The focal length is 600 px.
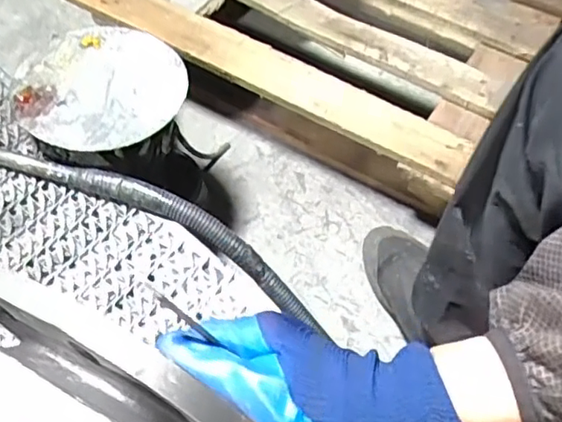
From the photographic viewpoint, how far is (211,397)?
0.28 metres

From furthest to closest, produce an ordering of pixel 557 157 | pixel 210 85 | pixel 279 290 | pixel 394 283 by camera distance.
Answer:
pixel 210 85
pixel 394 283
pixel 279 290
pixel 557 157

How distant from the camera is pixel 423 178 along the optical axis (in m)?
0.73

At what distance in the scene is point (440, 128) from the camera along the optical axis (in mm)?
734

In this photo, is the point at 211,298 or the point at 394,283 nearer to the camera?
the point at 211,298

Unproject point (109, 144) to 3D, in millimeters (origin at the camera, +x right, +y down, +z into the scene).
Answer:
(-160, -62, 558)

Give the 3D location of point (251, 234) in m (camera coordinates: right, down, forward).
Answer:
(-0.038, 0.032, 0.793)

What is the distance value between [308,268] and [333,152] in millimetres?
178

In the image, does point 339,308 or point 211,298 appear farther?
point 339,308

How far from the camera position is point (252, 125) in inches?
34.96

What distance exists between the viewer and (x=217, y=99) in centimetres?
87.5

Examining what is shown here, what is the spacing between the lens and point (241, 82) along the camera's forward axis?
76.8cm

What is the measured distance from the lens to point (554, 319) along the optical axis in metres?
0.28

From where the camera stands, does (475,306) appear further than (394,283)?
No

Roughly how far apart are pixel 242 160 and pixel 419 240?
0.27 metres

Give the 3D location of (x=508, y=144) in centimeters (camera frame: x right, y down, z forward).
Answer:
(15.8, -4.7, 41.1)

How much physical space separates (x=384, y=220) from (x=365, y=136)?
0.14 metres

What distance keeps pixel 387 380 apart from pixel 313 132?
0.58 m

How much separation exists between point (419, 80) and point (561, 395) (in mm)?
594

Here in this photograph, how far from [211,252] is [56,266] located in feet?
0.45

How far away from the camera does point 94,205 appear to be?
0.57 m

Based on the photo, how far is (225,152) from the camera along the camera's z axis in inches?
33.66

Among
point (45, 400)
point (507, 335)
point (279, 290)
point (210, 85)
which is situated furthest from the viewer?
point (210, 85)
